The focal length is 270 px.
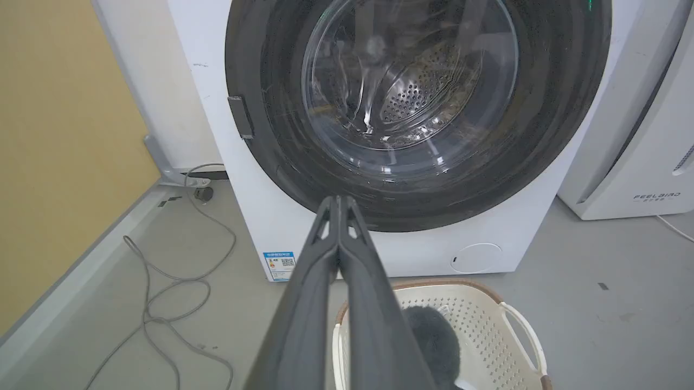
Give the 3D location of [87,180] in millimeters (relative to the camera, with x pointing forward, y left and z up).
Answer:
(734, 742, 27)

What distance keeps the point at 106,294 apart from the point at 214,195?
0.449 m

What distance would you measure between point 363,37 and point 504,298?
634 mm

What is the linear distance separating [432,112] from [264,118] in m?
0.277

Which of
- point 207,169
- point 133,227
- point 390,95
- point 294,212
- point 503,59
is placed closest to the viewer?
point 503,59

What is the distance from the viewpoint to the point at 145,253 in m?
0.817

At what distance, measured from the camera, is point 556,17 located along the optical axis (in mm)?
292

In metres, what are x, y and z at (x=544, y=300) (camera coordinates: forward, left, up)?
(0.601, -0.466, -0.260)

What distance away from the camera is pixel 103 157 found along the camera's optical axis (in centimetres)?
78.2

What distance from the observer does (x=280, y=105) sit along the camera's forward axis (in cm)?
38.0

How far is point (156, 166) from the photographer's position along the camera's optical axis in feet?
3.252

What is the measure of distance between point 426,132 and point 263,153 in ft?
0.918

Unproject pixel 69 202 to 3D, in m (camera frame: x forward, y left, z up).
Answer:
(0.684, 0.746, -0.035)

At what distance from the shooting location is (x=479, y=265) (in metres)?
0.615

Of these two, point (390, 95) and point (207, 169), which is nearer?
point (390, 95)

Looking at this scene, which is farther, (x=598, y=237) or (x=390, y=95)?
(x=598, y=237)

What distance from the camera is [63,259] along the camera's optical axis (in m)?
0.667

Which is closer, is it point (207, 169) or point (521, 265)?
point (521, 265)

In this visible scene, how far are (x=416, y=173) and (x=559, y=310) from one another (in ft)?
1.580

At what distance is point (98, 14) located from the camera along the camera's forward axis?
742 mm

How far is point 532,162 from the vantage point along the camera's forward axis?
0.394 m

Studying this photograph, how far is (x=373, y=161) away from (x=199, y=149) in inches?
33.17

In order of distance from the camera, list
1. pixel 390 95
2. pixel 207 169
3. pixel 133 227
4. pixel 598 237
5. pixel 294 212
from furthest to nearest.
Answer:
pixel 207 169
pixel 133 227
pixel 598 237
pixel 294 212
pixel 390 95
